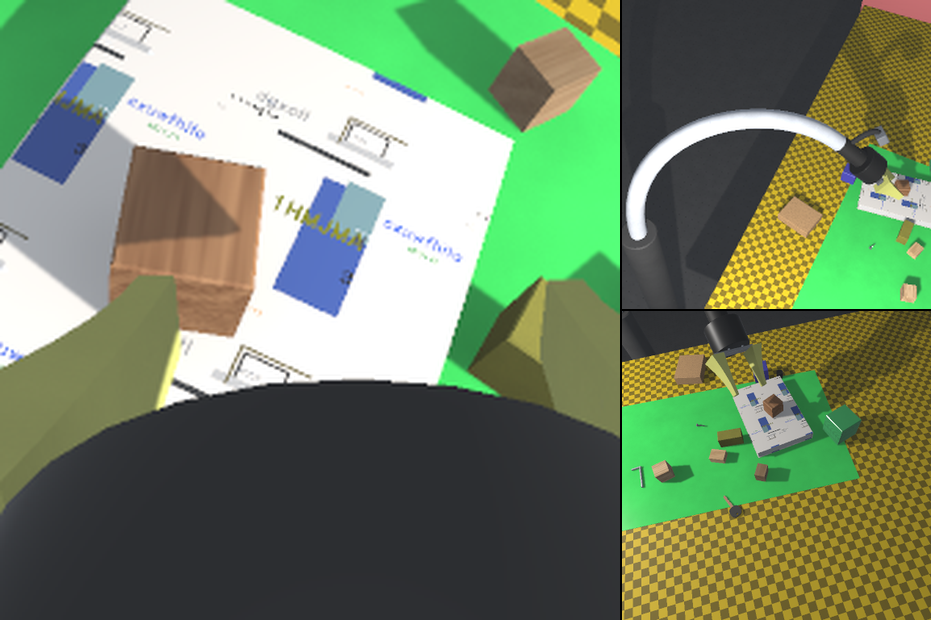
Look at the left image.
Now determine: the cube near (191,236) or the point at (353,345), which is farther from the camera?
The point at (353,345).
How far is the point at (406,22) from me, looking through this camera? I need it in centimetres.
About 30.7 centimetres.
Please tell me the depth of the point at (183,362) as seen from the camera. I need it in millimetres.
About 213 millimetres.
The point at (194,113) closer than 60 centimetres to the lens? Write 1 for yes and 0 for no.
1
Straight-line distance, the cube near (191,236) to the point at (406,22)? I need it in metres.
About 0.163 metres.
